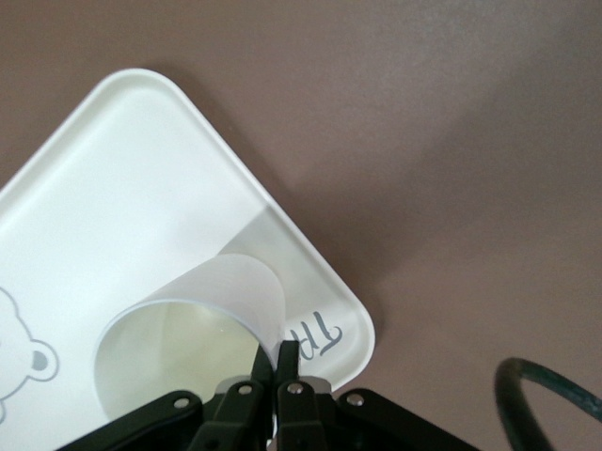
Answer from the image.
- Is the cup wall located at <188, 349> more than 8 centimeters from where the picture was taken? Reply YES or NO.
- YES
- Is the spot at <166, 277> more than 40 centimeters from where the picture was taken? Reply YES or NO.
- NO
- Is the spot at <178, 178> more than 9 centimeters from where the picture was taken? Reply YES or NO.
- YES
- Is the spot at <552, 283> more than 9 centimeters from where the picture was taken? Reply YES or NO.
- YES
- Is the spot at <213, 219> more than 10 centimeters from where the picture was taken? Reply YES or NO.
- YES
- Is the spot at <361, 431> more than 19 centimeters from where the picture was taken? Reply YES or NO.
- NO
- Work out which of the spot at <539, 128> and the spot at <99, 277> is closer to the camera. Tell me briefly.
- The spot at <539, 128> is nearer.
